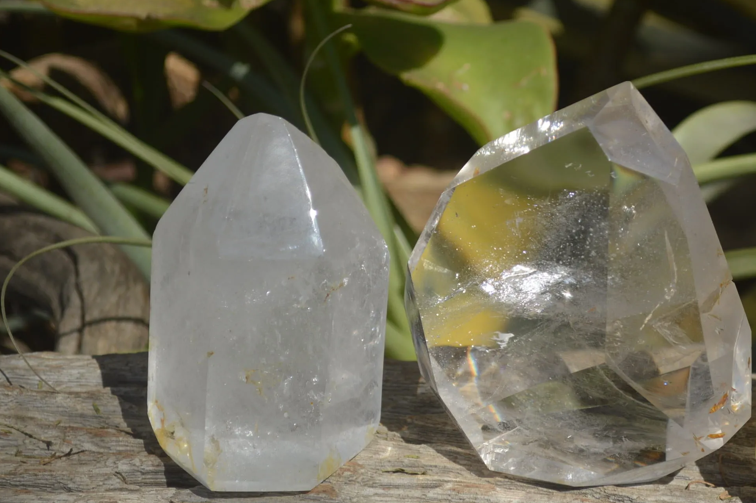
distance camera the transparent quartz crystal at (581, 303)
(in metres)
Maybe 0.237 m.
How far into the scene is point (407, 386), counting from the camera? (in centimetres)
The camera is 27.8 cm from point (407, 386).
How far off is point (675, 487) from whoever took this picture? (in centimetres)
Approximately 24.9 cm.
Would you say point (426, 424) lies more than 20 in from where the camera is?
No.
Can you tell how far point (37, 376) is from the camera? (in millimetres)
It's about 270 mm away.
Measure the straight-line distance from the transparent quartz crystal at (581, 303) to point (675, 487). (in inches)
Best guess: 1.6 in.
